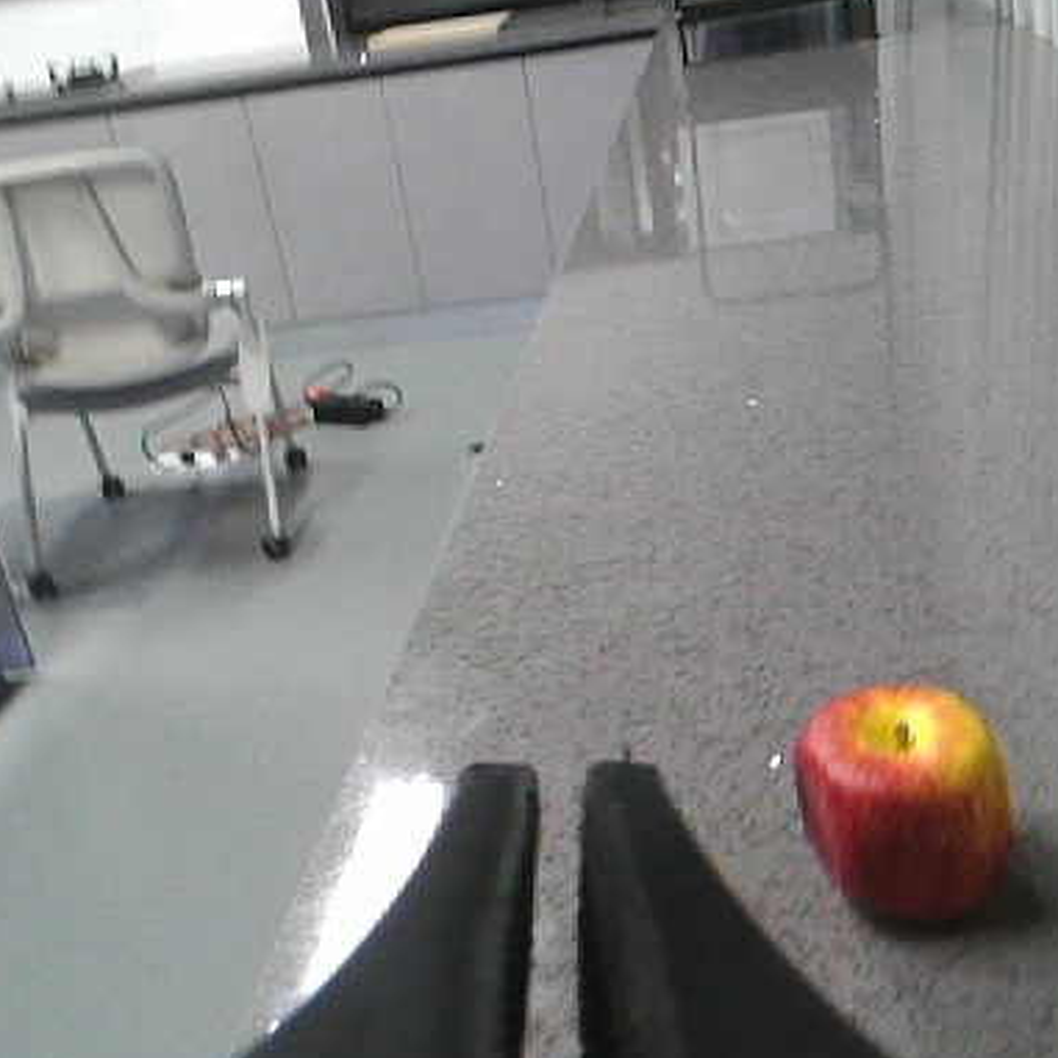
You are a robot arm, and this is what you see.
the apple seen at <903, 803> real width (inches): 2.6
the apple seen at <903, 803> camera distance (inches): 16.9
